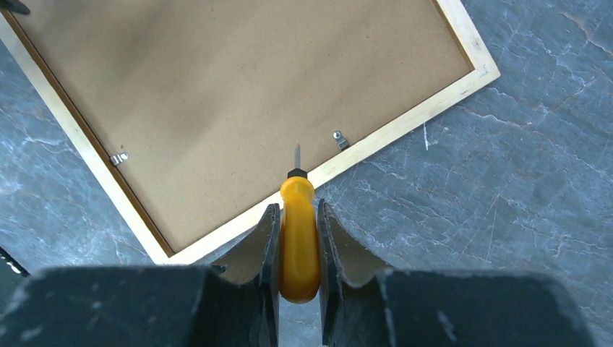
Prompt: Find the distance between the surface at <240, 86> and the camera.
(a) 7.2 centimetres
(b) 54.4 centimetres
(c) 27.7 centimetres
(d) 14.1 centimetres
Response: (c) 27.7 centimetres

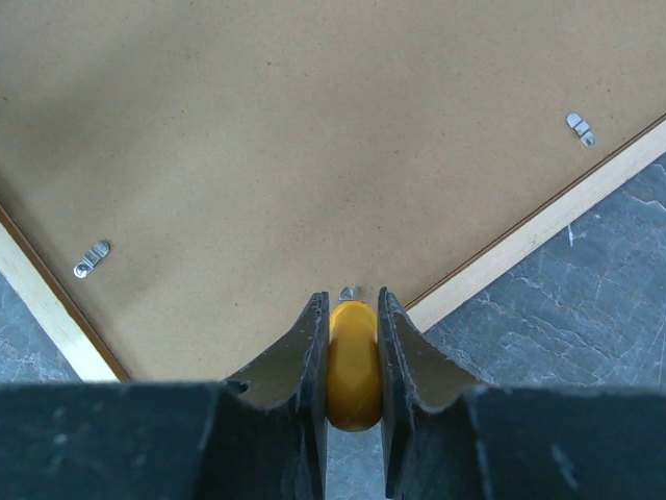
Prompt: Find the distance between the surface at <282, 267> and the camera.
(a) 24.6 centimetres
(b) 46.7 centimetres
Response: (a) 24.6 centimetres

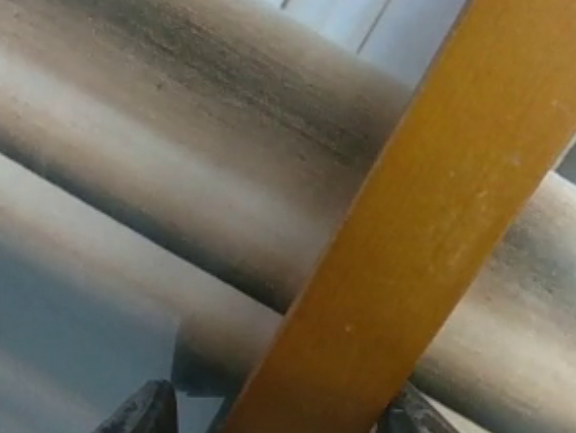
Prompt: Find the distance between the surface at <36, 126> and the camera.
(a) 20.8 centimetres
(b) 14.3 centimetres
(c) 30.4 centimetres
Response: (b) 14.3 centimetres

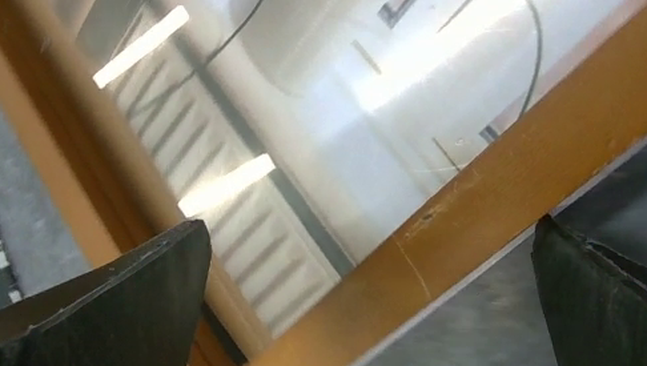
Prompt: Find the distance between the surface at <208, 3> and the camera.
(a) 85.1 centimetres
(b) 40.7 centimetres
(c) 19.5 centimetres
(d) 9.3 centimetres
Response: (c) 19.5 centimetres

